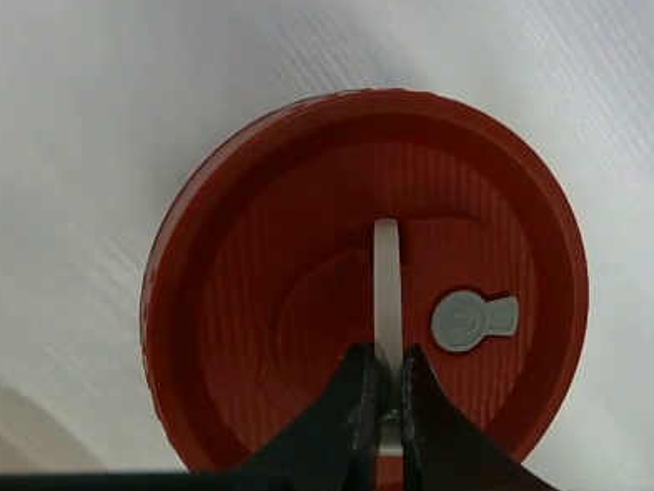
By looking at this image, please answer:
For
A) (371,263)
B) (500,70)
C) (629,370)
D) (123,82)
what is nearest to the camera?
(371,263)

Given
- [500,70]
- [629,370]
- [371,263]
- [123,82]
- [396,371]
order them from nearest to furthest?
[396,371] → [371,263] → [123,82] → [500,70] → [629,370]

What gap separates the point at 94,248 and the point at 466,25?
0.16 m

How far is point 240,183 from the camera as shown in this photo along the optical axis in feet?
0.46

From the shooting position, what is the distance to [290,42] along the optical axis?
0.24 meters

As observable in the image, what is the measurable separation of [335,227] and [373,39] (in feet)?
0.38

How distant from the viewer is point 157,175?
0.23 metres

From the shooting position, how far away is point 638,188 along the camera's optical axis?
0.882 ft

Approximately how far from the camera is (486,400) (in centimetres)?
16.7

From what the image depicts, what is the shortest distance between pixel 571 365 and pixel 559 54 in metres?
0.14

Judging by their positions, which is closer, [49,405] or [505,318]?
[505,318]

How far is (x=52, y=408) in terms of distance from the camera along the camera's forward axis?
0.24 metres

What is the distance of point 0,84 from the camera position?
0.725 ft

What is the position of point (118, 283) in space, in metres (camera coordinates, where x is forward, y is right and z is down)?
(0.235, -0.073, 0.014)

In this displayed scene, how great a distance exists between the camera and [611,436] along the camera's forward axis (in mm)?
281

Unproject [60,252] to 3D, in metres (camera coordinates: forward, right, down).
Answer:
(0.230, -0.091, 0.003)

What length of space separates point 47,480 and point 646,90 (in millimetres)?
283

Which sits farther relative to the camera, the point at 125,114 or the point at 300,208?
the point at 125,114

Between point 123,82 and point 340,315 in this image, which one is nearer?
point 340,315

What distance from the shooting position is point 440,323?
0.16 metres

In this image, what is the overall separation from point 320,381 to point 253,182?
0.159 feet

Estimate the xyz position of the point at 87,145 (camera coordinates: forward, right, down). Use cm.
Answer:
(22.8, -8.0, -3.3)

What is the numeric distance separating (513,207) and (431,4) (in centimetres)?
11.5
